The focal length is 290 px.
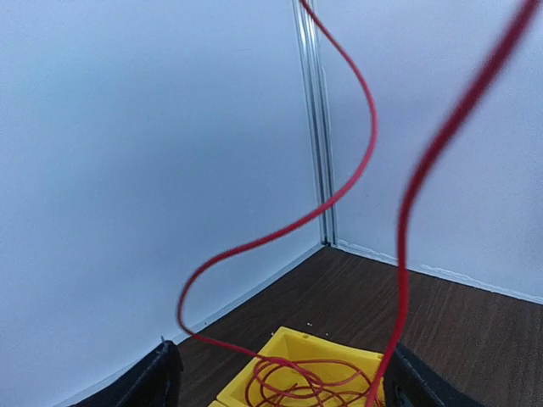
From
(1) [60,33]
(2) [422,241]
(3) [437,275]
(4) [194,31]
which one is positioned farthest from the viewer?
(2) [422,241]

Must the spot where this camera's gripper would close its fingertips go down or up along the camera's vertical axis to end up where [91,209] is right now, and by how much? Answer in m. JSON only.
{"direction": "up", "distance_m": 0.057}

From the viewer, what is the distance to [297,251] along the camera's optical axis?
63.2 centimetres

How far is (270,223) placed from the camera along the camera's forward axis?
1.834ft

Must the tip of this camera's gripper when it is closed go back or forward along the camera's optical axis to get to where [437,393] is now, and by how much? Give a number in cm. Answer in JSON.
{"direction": "back", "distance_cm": 3.6}

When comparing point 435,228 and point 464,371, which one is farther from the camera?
point 435,228

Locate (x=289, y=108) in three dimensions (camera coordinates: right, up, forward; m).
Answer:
(0.022, 0.207, 0.550)

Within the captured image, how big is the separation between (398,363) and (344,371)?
0.232 meters

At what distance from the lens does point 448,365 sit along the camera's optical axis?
290 mm

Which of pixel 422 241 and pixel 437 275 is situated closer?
pixel 437 275

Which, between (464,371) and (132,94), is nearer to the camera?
(464,371)

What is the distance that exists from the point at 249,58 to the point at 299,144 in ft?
0.684

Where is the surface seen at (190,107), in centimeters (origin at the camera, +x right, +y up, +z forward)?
(-13.5, 15.9, 40.3)

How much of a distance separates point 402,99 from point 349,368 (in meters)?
0.444

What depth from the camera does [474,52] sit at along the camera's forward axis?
1.104 ft

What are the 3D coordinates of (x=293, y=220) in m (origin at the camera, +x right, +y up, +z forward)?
(0.032, -0.019, 0.609)

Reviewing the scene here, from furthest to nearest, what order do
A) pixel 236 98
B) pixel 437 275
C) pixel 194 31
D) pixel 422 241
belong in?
pixel 422 241 > pixel 437 275 > pixel 236 98 > pixel 194 31

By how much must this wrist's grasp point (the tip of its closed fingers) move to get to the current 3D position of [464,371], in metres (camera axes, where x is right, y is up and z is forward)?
(0.236, -0.151, 0.180)

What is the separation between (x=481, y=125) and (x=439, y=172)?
0.116 meters

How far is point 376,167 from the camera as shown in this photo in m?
0.551

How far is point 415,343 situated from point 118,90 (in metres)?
0.535

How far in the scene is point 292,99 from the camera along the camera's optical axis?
550 millimetres

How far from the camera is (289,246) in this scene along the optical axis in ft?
2.002

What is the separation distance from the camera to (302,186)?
0.612 m

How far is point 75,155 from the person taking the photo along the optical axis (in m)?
0.296

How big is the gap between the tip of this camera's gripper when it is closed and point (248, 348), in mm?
333

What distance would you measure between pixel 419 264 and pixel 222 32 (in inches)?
22.42
